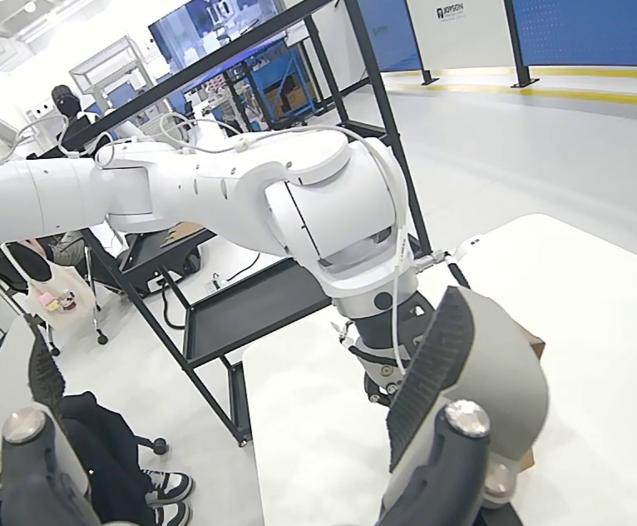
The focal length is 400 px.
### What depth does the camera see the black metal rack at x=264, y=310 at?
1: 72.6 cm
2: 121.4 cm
2

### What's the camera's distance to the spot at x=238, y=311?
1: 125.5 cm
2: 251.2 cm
1

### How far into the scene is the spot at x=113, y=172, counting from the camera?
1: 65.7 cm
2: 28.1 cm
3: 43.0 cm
3

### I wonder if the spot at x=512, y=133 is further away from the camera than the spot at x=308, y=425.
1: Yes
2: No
1

